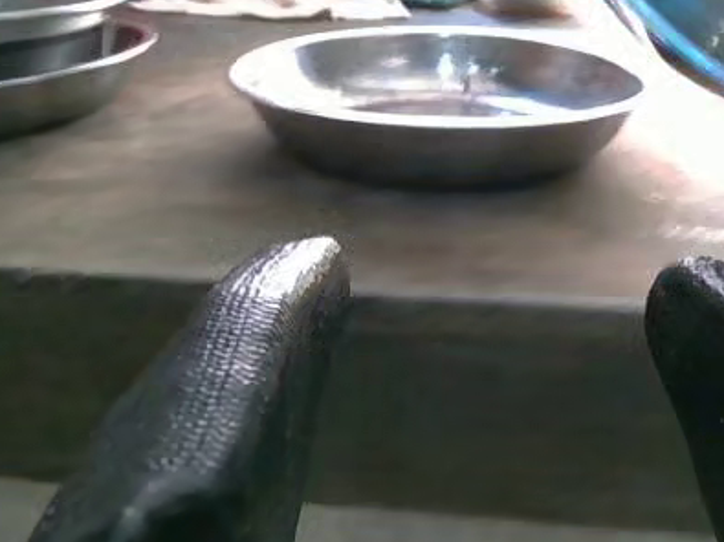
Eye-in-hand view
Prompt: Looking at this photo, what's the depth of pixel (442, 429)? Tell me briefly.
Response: It's roughly 21.3cm from the lens.

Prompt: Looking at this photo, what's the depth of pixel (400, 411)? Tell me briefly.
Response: It's roughly 21.2cm from the lens.

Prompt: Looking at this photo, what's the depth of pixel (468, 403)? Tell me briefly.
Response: It's roughly 20.6cm from the lens.

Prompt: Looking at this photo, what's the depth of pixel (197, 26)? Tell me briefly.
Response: It's roughly 57.0cm from the lens.

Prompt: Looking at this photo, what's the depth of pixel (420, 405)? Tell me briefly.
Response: It's roughly 21.0cm from the lens.

